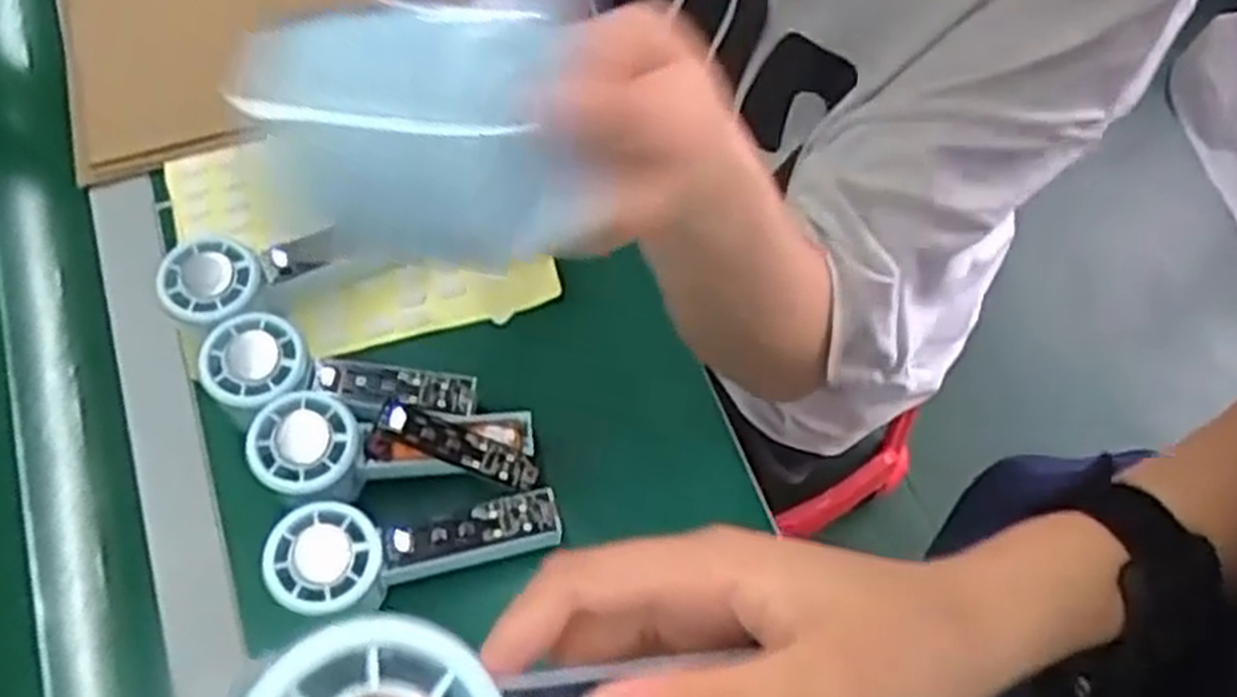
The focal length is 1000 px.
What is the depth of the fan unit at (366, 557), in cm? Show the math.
Edge pixels: (260, 561), (561, 542)
True size ≈ 16.1 cm
Apparent size = √((561 - 260)² + (561 - 542)²) = 302 px
Distance = focal length · true size / apparent size = 1000 · 16.1 / 302 = 53.3 cm
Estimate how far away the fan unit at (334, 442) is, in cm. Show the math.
Edge pixels: (245, 447), (528, 447)
True size ≈ 15.8 cm
Apparent size = 528 - 245 = 283 px
Distance = focal length · true size / apparent size = 1000 · 15.8 / 283 = 55.8 cm
